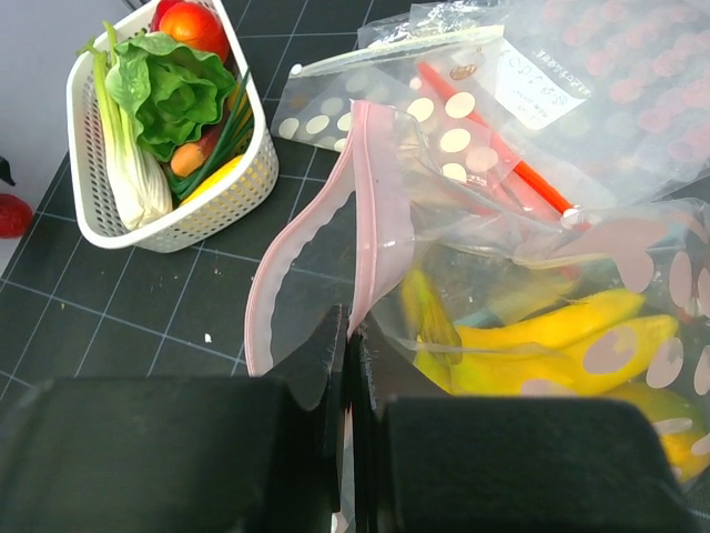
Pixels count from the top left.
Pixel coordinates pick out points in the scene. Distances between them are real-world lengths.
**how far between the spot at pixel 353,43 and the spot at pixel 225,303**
Roughly 35.9 centimetres in a straight line.

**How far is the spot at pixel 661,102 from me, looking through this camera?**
About 38.7 centimetres.

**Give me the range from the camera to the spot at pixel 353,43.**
54.8 centimetres from the camera.

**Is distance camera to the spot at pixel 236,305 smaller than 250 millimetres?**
no

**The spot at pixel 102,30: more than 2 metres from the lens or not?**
no

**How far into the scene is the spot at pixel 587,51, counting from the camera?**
The camera is 42.4 centimetres from the spot at pixel 587,51.

